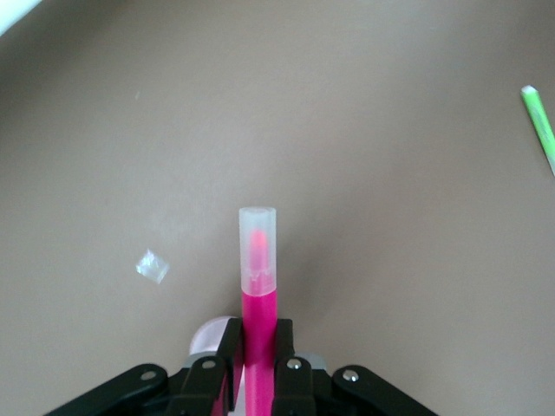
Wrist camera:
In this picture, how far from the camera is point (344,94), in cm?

41.9 centimeters

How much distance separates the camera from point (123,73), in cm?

37.6 centimeters

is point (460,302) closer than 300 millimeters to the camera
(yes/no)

no

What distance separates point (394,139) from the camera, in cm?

42.7 centimeters

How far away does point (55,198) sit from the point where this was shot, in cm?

35.8 centimeters

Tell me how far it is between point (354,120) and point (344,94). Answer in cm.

3.5 centimeters

